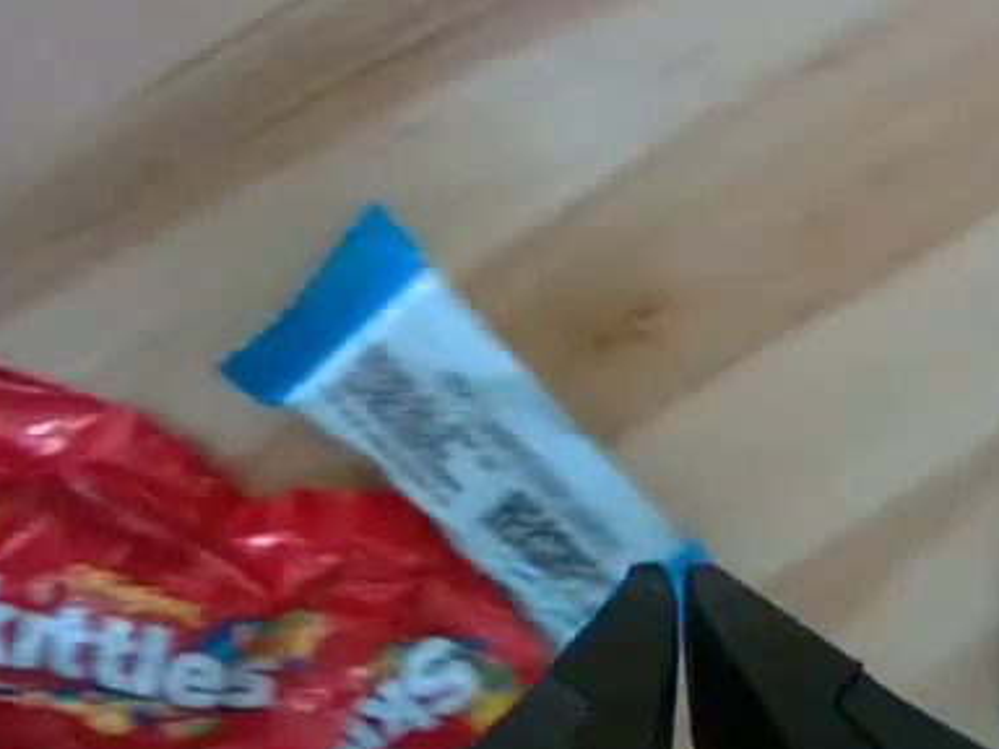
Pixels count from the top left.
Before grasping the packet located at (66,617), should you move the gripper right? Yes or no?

no

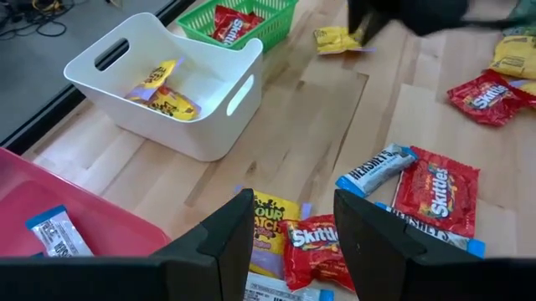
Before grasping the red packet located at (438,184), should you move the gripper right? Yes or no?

yes

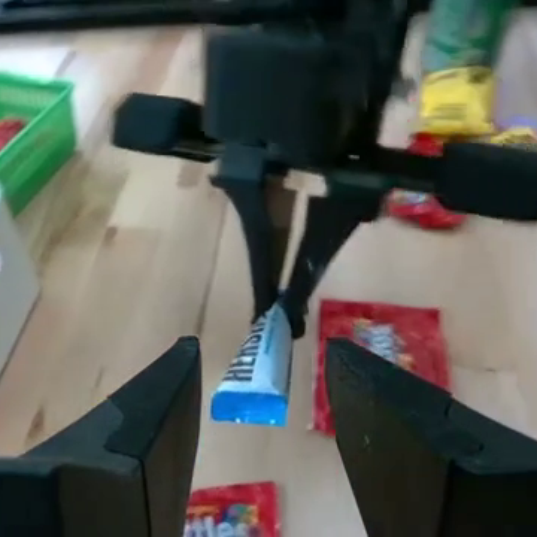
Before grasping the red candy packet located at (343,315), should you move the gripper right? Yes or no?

yes

